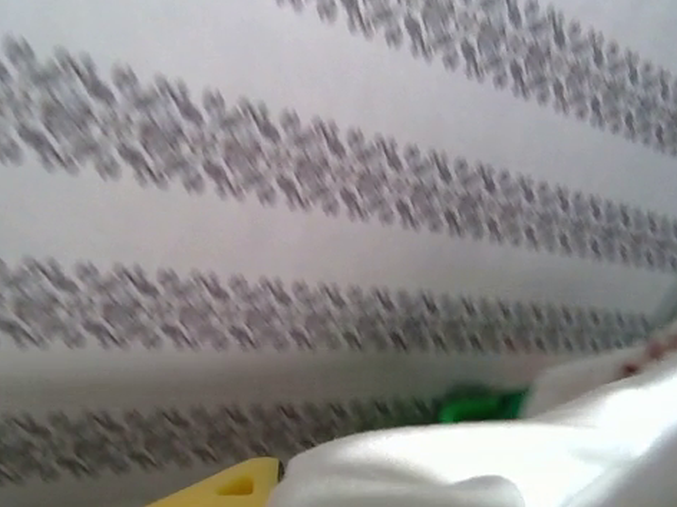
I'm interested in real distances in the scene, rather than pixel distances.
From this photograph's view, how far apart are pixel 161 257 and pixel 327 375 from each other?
8.86 inches

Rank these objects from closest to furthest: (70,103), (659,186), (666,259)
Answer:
(70,103), (659,186), (666,259)

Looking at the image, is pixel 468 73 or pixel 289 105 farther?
pixel 468 73

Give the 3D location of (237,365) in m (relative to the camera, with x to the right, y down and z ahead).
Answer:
(-0.090, 0.100, 0.490)

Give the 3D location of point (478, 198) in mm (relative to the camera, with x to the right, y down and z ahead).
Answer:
(130, -51, 547)

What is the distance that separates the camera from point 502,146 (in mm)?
533

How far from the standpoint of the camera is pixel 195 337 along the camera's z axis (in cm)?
45.2

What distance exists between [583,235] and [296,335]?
0.359m

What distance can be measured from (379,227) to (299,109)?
0.137 meters

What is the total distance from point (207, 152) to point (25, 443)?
10.61 inches

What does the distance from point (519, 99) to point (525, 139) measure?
4.2 cm

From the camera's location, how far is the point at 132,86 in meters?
0.343

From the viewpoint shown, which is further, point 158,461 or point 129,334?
point 158,461

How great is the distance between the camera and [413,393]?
63.9cm

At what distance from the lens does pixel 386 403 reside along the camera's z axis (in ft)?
2.044

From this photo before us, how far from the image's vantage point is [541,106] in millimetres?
535

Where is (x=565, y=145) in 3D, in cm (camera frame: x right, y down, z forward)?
(21.9, -10.4, 57.6)

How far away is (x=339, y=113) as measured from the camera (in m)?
0.430

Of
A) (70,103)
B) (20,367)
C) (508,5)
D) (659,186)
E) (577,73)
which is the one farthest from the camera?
(659,186)

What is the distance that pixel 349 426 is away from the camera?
1.999 ft

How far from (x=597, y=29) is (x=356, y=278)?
11.96 inches

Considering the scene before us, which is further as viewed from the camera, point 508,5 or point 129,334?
point 508,5

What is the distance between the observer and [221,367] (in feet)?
1.577
